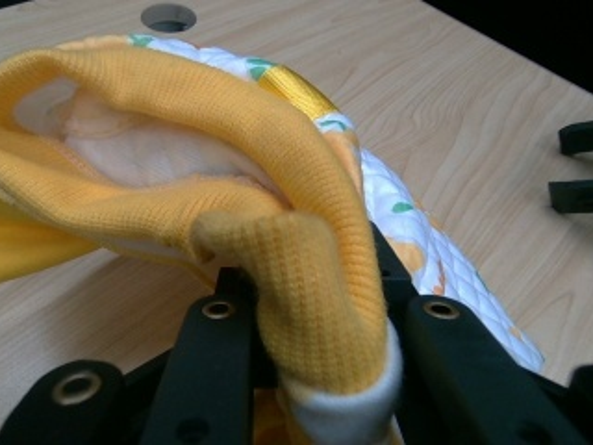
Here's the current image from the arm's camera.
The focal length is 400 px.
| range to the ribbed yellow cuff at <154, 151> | 9 cm. |
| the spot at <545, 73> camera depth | 41 cm. |
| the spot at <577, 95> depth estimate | 39 cm. |
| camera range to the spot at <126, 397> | 6 cm. |
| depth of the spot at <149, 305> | 21 cm. |
